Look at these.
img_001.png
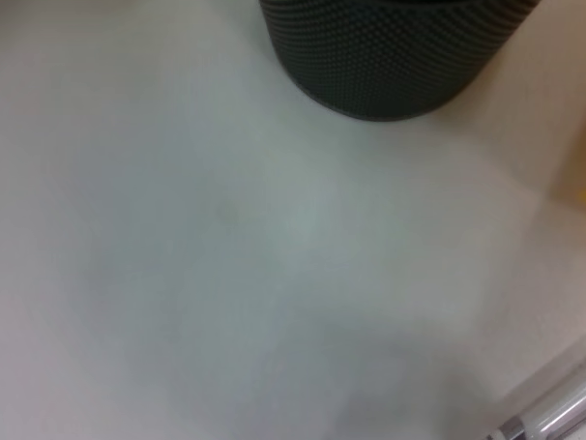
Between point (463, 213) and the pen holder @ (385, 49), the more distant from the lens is point (463, 213).
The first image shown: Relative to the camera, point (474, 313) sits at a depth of 19 cm.
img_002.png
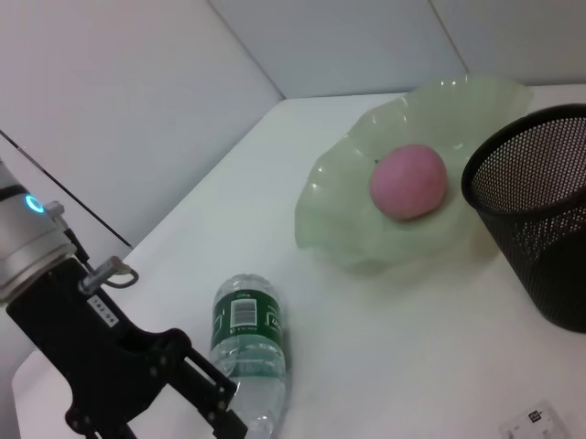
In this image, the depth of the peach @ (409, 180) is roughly 45 cm.
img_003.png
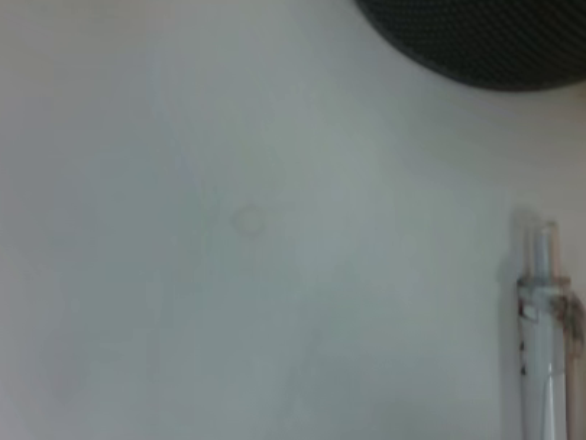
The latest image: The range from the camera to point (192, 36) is 19 cm.
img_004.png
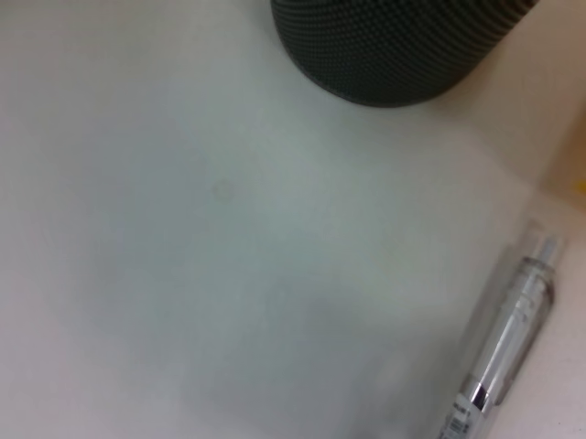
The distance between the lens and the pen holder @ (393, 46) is 14 cm.
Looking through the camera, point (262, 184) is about 19 cm away.
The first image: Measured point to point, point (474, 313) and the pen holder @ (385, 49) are 10 cm apart.
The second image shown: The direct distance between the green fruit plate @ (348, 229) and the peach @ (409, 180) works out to 9 cm.
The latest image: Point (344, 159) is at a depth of 19 cm.
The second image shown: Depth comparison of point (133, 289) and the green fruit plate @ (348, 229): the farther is point (133, 289).
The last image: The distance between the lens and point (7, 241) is 19 cm.
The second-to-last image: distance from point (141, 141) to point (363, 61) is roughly 5 cm
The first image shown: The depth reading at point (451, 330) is 19 cm.
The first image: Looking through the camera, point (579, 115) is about 19 cm away.
